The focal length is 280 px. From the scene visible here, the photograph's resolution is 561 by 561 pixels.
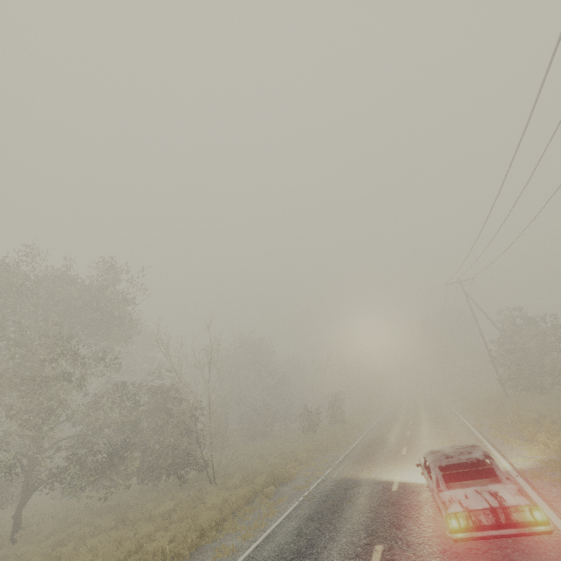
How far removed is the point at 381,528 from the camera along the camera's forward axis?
705 centimetres

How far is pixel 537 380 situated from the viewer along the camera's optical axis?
23.3 m

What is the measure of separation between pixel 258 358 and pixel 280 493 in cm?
2606

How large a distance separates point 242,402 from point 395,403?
25.4m

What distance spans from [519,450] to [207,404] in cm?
1652

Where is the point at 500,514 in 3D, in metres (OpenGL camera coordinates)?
(4.03, -4.29, -5.15)

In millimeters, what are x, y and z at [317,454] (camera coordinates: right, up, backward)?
(2559, -11951, -19266)

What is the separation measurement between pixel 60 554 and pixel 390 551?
11779mm

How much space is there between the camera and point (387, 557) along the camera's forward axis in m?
5.84

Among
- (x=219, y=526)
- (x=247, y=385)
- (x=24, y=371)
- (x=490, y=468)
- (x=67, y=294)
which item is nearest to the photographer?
(x=490, y=468)

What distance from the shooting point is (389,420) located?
27.0 meters

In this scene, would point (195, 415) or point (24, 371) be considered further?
point (195, 415)

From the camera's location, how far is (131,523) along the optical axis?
39.6ft

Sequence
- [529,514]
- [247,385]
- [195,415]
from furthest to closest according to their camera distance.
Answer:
[247,385]
[195,415]
[529,514]

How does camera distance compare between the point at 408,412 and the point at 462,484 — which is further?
the point at 408,412

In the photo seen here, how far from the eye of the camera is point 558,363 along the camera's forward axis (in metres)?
21.8

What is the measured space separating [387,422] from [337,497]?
749 inches

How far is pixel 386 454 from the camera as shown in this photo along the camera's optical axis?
561 inches

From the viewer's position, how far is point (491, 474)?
6859 mm

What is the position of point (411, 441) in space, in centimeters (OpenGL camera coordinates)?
(745, -914, -1594)

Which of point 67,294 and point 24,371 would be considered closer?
point 24,371

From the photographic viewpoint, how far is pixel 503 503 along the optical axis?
5.25 meters

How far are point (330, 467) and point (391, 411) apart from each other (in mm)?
24137
